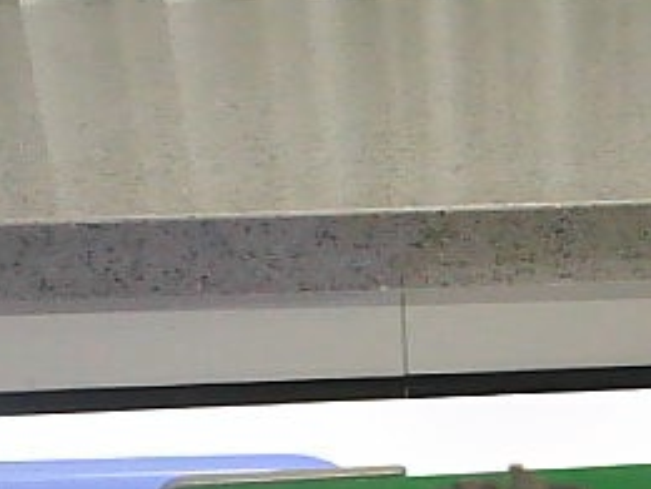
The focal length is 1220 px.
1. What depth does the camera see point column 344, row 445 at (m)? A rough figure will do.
~0.54 m.
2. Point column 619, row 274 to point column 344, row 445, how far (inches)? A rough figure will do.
~6 in.
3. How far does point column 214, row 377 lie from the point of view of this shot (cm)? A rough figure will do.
~60 cm.
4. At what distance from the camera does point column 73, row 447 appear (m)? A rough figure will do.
~0.57 m.
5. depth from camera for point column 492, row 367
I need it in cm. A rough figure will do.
~58 cm.
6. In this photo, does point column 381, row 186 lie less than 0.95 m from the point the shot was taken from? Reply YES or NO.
YES.
